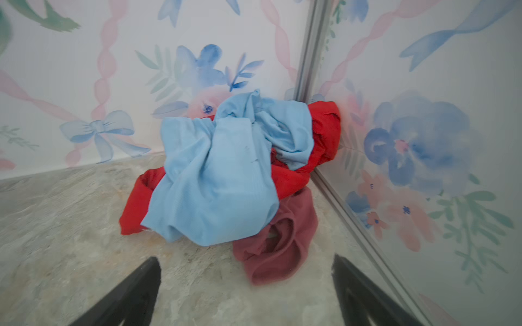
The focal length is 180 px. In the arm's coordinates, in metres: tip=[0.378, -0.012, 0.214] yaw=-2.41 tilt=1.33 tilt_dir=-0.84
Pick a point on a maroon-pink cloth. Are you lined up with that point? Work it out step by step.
Maroon-pink cloth: at (279, 234)
Spot straight below the gripper: below the picture
Error right in the picture ≈ 0.054 m
Error up in the picture ≈ 0.118 m
Picture right, in the arm's axes = (cos(yaw), sin(yaw)) = (cos(-2.41), sin(-2.41)) = (-0.744, -0.668)
Picture up, in the arm's axes = (-sin(yaw), cos(yaw)) = (0.668, -0.744)
Move = error right × picture right + error up × picture up = 0.054 × (-0.744, -0.668) + 0.118 × (0.668, -0.744) = (0.039, -0.124) m
Target = tip + move = (0.378, -0.012) + (0.039, -0.124) = (0.417, -0.136) m
Distance to move = √(0.039² + (-0.124)²) = 0.130 m
Lined up (within 0.02 m)? 0.130 ≥ 0.02, so no
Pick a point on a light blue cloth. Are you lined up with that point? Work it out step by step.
Light blue cloth: at (214, 180)
Spot straight below the gripper: below the picture
Error right in the picture ≈ -0.051 m
Error up in the picture ≈ 0.159 m
Picture right, in the arm's axes = (cos(yaw), sin(yaw)) = (cos(-2.41), sin(-2.41)) = (-0.744, -0.668)
Picture up, in the arm's axes = (-sin(yaw), cos(yaw)) = (0.668, -0.744)
Move = error right × picture right + error up × picture up = -0.051 × (-0.744, -0.668) + 0.159 × (0.668, -0.744) = (0.144, -0.084) m
Target = tip + move = (0.378, -0.012) + (0.144, -0.084) = (0.522, -0.096) m
Distance to move = √(0.144² + (-0.084)²) = 0.167 m
Lined up (within 0.02 m)? 0.167 ≥ 0.02, so no
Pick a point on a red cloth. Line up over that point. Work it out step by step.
Red cloth: at (135, 200)
Spot straight below the gripper: below the picture
Error right in the picture ≈ -0.181 m
Error up in the picture ≈ 0.149 m
Picture right, in the arm's axes = (cos(yaw), sin(yaw)) = (cos(-2.41), sin(-2.41)) = (-0.744, -0.668)
Picture up, in the arm's axes = (-sin(yaw), cos(yaw)) = (0.668, -0.744)
Move = error right × picture right + error up × picture up = -0.181 × (-0.744, -0.668) + 0.149 × (0.668, -0.744) = (0.234, 0.010) m
Target = tip + move = (0.378, -0.012) + (0.234, 0.010) = (0.612, -0.002) m
Distance to move = √(0.234² + 0.010²) = 0.234 m
Lined up before moving (within 0.02 m)? 0.234 ≥ 0.02, so no
